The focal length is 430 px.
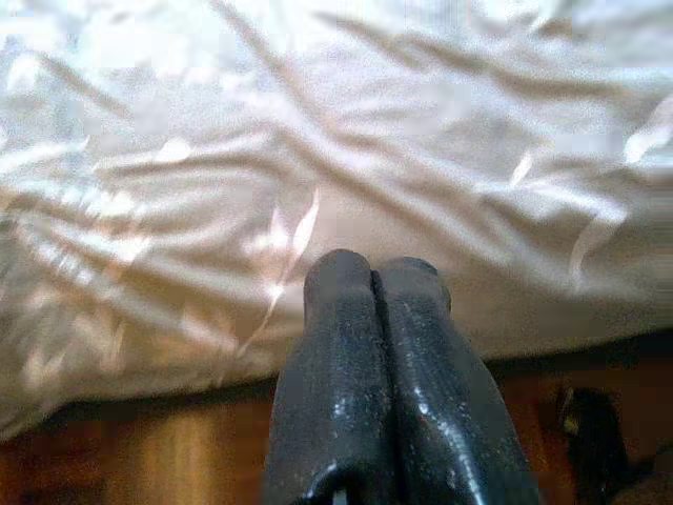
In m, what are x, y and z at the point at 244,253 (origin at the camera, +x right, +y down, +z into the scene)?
(-0.055, -0.001, 0.258)

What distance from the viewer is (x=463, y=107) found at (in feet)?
0.89

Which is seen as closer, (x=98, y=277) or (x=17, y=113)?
(x=98, y=277)

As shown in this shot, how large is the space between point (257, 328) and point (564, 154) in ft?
0.71

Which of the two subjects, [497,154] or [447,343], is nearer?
[447,343]

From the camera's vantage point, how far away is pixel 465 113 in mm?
271

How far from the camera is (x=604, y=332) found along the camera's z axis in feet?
0.96

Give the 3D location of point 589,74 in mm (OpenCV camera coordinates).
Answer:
(166, -117, 271)

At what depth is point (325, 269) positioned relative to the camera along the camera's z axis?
0.09 metres

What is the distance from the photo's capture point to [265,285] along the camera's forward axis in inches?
10.12

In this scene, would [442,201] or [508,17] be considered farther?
[508,17]

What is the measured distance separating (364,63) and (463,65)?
0.07 m

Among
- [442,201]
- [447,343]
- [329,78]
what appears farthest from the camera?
[329,78]

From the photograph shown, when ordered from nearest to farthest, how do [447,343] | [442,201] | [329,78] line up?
[447,343]
[442,201]
[329,78]

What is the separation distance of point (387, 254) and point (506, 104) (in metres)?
0.13

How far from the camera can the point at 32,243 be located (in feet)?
0.85

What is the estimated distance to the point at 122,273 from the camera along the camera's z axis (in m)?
0.26

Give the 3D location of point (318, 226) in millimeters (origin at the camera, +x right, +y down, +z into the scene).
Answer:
(-10, -17, 259)

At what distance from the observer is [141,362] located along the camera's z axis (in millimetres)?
270

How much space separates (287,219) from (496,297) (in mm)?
138

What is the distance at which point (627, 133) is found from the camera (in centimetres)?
25.7

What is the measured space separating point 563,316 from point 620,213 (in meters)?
0.07
